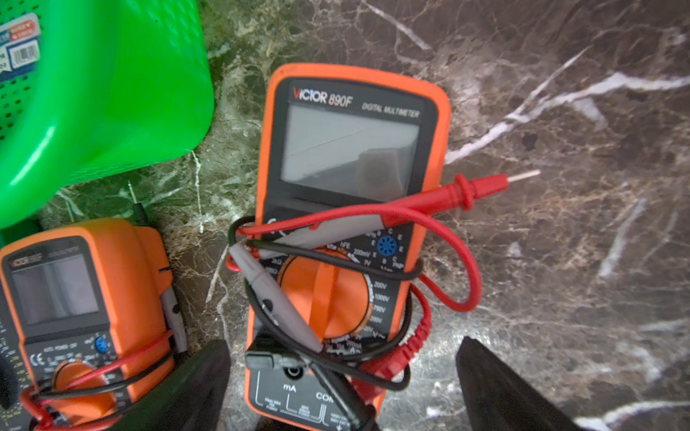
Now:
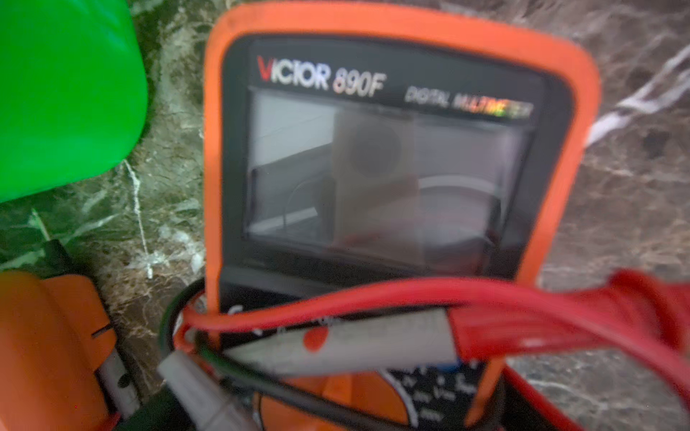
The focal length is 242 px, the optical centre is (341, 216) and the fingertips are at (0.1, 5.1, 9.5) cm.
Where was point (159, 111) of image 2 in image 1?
[218, 118]
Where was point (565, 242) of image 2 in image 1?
[480, 205]
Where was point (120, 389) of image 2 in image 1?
[173, 314]
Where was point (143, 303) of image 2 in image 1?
[194, 251]
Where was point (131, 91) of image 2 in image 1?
[204, 104]
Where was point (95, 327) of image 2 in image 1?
[161, 265]
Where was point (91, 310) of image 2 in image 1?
[159, 253]
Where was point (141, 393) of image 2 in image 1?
[186, 321]
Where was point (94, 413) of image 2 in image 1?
[158, 323]
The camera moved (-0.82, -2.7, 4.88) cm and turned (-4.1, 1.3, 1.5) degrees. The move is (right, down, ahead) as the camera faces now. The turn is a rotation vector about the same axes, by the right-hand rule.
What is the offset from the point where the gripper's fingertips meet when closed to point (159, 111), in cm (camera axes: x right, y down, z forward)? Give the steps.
Match in image 1: (218, 118)
Lens distortion: small
Without the rotation = (218, 118) rotated by (4.1, -1.3, -1.5) degrees = (204, 99)
Parallax in x = 204 - 159 = 45 px
Pixels from centre = 204 - 341 = -137 px
Depth = (focal length * move right - pixels from centre * move ahead) / parallax = (242 * (-0.82) - (-137) * 4.88) / 45 = (-198.44 - (-668.56)) / 45 = 470.12 / 45 = 10.4 cm
Right of the camera ≈ -7.8 cm
Down from the camera ≈ -4.2 cm
Offset = (right, down, depth) - fingertips = (-7.8, -4.2, 10.4) - (0.1, 5.1, 9.5) = (-7.9, -9.3, 0.9) cm
Would the fingertips close on that exact spot? no
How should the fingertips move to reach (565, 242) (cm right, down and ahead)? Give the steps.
Match in image 1: (480, 205)
Lens distortion: small
Without the rotation = (480, 205) rotated by (4.1, -1.3, -1.5) degrees = (473, 184)
Parallax in x = 473 - 565 = -92 px
Pixels from centre = 473 - 341 = 132 px
Depth = (focal length * move right - pixels from centre * move ahead) / parallax = (242 * (-0.82) - 132 * 4.88) / (-92) = (-198.44 - 644.16) / (-92) = -842.6 / (-92) = 9.2 cm
Right of the camera = (x - centre x) * depth / focal length = (565 - 341) * 9.2 / 242 = 8.5 cm
Down from the camera = (y - centre y) * depth / focal length = (242 - 216) * 9.2 / 242 = 1.0 cm
Offset = (right, down, depth) - fingertips = (8.5, 1.0, 9.2) - (0.1, 5.1, 9.5) = (8.4, -4.1, -0.3) cm
Would the fingertips close on that exact spot? no
